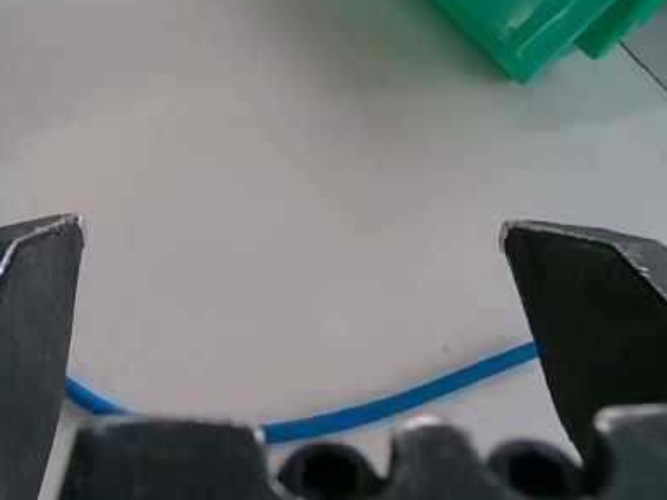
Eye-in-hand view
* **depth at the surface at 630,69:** 0.31 meters
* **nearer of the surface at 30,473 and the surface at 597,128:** The surface at 30,473
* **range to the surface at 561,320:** 0.09 meters
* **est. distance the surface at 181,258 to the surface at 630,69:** 0.21 meters
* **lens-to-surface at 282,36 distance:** 0.27 meters
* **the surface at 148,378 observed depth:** 0.20 meters
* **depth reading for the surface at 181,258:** 0.22 meters
